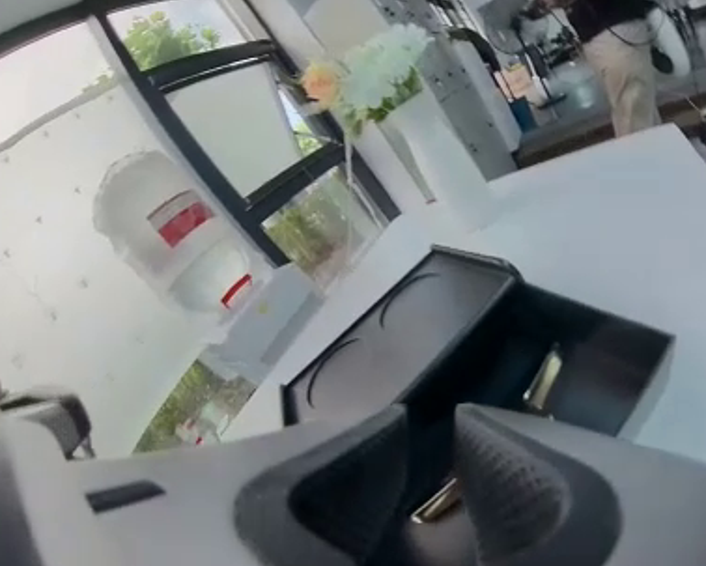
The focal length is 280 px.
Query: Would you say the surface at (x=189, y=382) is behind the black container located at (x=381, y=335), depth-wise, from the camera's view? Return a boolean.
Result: true
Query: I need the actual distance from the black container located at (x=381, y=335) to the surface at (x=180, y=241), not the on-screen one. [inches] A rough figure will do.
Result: about 25 in
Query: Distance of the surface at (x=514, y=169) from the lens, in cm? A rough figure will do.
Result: about 194 cm
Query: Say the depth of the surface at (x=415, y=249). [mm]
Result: about 566 mm
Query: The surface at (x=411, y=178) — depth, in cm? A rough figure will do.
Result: about 172 cm
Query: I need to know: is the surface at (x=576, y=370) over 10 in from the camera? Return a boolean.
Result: false
